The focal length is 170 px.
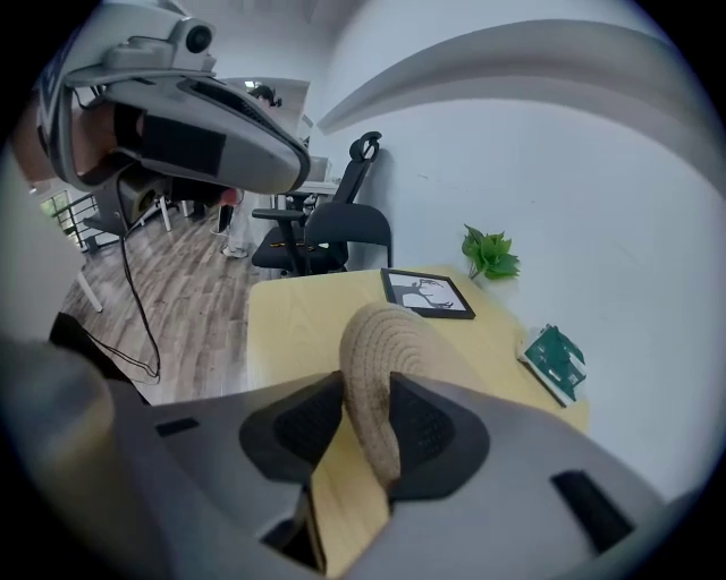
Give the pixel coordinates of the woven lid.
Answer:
(391, 330)

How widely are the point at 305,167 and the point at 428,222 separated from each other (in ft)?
2.294

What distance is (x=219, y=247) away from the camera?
1.731 m

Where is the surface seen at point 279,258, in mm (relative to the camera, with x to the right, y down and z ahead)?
(-497, -182, 932)

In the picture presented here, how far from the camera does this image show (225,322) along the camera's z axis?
100.7 cm

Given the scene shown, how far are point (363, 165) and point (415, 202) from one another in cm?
32.1

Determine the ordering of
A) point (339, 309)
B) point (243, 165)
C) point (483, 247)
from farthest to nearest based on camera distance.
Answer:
point (483, 247) > point (339, 309) > point (243, 165)

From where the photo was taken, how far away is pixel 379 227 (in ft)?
2.818

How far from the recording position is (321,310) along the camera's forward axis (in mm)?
310

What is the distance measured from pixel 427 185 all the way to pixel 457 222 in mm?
236

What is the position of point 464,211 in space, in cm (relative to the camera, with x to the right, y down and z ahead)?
(34.0, -27.0, 50.9)

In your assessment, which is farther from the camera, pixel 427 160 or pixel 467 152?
pixel 427 160

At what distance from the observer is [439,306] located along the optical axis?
1.189 ft

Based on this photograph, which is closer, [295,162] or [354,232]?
[295,162]

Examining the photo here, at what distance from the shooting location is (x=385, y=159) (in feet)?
2.838

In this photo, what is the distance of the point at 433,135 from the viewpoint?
0.540m

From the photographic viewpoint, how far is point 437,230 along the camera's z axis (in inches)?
24.93

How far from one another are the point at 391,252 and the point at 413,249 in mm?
171
